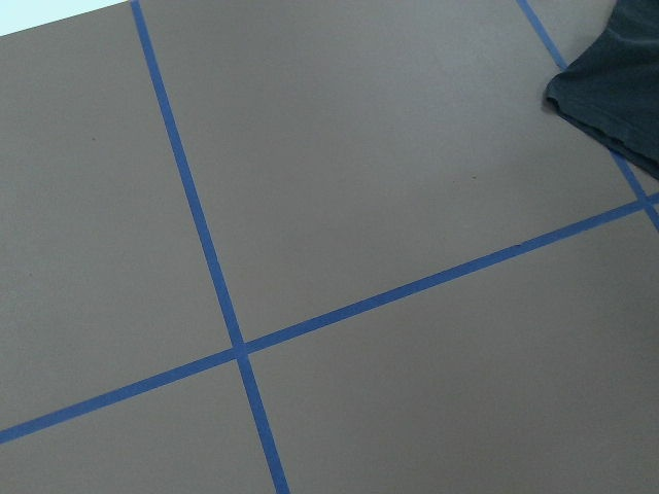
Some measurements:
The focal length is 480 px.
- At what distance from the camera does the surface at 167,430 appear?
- 385 millimeters
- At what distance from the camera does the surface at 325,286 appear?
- 423 millimeters
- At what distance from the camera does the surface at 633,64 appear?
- 490 millimeters
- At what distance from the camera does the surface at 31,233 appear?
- 434 millimeters
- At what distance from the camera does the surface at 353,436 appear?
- 386 millimeters
